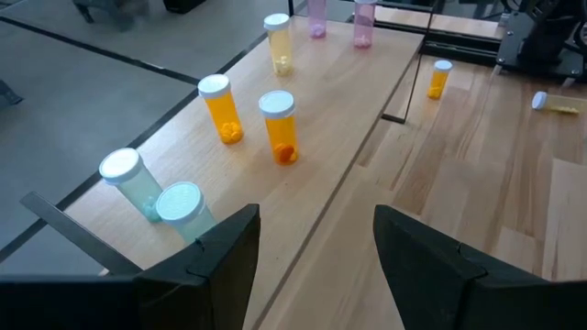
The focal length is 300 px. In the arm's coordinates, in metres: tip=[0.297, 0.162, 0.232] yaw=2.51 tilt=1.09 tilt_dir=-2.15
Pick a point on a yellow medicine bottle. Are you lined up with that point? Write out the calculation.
Yellow medicine bottle: at (215, 83)
Going straight down, the gripper lands: below the image
Gap right in the image ≈ -0.080 m
Gap up in the image ≈ 0.156 m
Image right, in the arm's axes = (cos(yaw), sin(yaw)) = (cos(2.51), sin(2.51)) = (-0.807, 0.590)
Image up, in the arm's axes = (-sin(yaw), cos(yaw)) = (-0.590, -0.807)
Move = gap right × image right + gap up × image up = -0.080 × (-0.807, 0.590) + 0.156 × (-0.590, -0.807) = (-0.027, -0.173) m
Target = tip + move = (0.297, 0.162) + (-0.027, -0.173) = (0.270, -0.011) m
Distance to move = √((-0.027)² + (-0.173)²) = 0.175 m
Lined up (within 0.02 m)? 0.175 ≥ 0.02, so no
